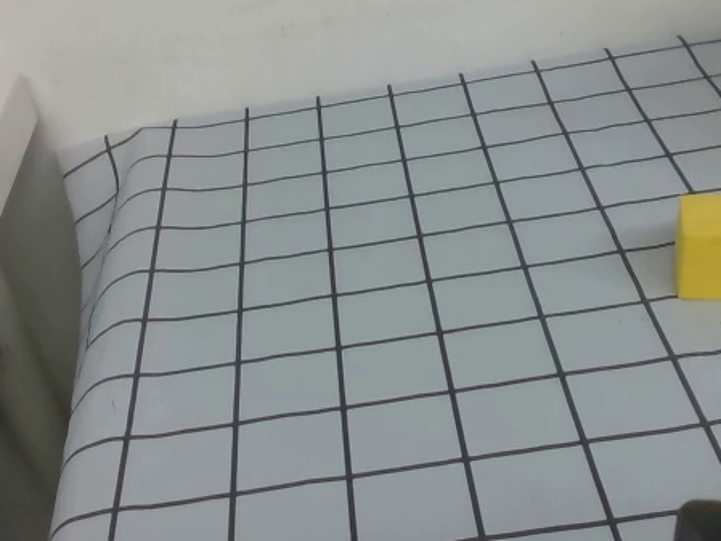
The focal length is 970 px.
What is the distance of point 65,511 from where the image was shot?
424 mm

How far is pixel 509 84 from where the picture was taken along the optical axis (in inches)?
27.01

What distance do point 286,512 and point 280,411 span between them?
0.061 metres

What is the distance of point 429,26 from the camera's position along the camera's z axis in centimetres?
68.6

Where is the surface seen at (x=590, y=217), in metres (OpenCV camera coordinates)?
(0.128, -0.029, 0.544)

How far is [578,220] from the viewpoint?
0.544 meters

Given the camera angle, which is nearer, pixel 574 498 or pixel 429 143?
pixel 574 498

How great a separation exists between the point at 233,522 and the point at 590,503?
146 mm

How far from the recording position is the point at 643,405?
0.424 metres

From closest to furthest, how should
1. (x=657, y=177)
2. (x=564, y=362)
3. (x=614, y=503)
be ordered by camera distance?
(x=614, y=503)
(x=564, y=362)
(x=657, y=177)

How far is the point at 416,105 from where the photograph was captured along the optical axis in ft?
2.233

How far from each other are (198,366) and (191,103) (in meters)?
0.280

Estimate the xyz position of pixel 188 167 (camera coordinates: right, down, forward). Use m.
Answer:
(-0.113, -0.068, 0.653)

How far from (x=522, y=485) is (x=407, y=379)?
84 mm

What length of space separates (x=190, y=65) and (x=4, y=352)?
25.2 cm

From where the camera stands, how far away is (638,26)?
69.6cm

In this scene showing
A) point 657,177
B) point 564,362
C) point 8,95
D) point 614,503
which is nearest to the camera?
point 614,503

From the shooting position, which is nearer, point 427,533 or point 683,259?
point 427,533

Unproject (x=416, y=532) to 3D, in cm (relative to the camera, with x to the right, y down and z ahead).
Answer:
(2.2, 10.5, 38.6)

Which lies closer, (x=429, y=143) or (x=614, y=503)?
(x=614, y=503)

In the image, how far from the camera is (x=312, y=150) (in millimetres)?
649

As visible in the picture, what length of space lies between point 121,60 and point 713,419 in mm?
464

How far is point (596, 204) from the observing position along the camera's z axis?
1.817 ft
